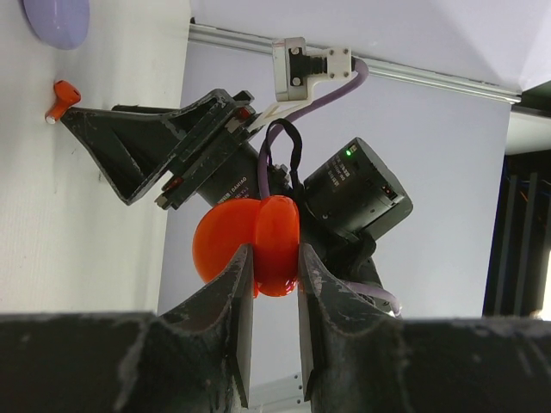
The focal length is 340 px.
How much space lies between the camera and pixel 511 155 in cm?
213.4

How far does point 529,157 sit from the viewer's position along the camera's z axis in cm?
204.3

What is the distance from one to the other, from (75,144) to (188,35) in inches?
25.47

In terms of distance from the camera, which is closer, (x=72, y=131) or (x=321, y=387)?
(x=321, y=387)

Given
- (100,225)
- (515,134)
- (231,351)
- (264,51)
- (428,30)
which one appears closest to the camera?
(231,351)

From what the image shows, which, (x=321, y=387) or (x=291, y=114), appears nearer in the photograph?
(x=321, y=387)

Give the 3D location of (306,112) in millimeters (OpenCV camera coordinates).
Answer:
(19, -70, 250)

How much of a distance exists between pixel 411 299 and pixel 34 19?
0.99 meters

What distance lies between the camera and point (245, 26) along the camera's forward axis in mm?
791

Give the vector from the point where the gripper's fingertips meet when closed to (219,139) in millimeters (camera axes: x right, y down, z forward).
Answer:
(-38, -63, 73)

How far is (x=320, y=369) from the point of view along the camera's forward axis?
0.08 m

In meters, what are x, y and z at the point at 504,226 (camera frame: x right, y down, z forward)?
(1.423, 0.134, 2.113)

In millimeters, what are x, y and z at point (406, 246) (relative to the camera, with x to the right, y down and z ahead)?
(350, 114, 933)

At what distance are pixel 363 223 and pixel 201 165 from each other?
0.12 m

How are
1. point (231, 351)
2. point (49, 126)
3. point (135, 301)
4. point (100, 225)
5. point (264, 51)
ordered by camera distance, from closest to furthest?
1. point (231, 351)
2. point (49, 126)
3. point (100, 225)
4. point (135, 301)
5. point (264, 51)

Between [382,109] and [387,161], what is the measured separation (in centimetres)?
13.9

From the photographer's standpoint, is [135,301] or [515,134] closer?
[135,301]

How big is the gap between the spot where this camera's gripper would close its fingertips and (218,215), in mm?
32

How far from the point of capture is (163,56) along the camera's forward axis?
52.5cm

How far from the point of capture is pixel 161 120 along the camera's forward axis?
21.5 cm

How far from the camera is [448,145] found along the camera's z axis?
943 mm

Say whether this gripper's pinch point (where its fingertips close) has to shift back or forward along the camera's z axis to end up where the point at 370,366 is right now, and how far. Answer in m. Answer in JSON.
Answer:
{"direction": "back", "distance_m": 0.100}

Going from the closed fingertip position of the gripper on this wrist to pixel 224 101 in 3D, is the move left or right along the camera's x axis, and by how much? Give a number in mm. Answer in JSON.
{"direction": "left", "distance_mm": 32}

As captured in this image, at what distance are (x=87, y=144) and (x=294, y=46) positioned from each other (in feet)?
0.52

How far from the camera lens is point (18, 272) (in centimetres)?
20.2

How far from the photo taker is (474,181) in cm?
96.4

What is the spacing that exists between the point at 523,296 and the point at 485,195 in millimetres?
1403
